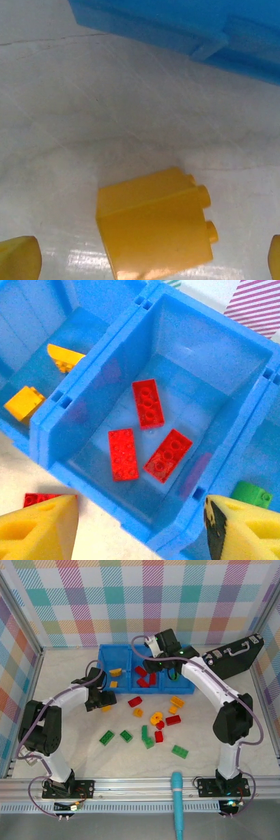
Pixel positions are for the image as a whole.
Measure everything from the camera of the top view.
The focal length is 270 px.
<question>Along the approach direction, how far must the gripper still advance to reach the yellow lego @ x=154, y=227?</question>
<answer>0.7 centimetres.</answer>
